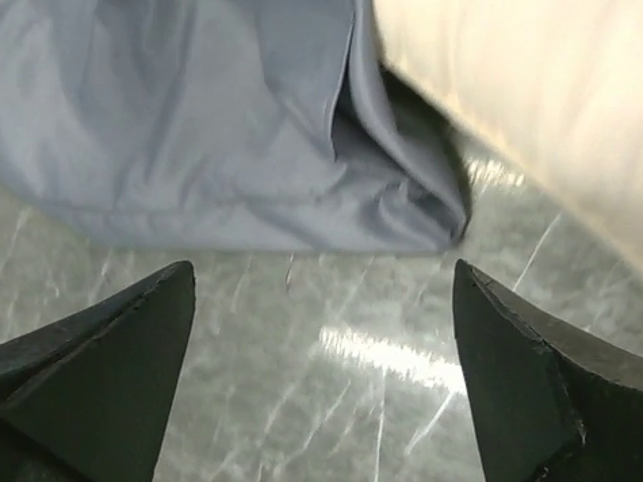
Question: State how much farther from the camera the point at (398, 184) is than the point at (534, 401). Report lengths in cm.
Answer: around 21.6 cm

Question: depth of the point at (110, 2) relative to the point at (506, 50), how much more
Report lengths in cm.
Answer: around 25.5 cm

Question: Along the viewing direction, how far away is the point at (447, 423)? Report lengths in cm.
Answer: around 28.6 cm

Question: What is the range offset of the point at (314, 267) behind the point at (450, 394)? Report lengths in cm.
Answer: around 4.9 cm

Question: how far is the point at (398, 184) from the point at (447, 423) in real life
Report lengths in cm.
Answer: around 13.2 cm

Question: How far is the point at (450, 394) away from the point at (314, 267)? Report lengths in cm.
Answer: around 11.0 cm

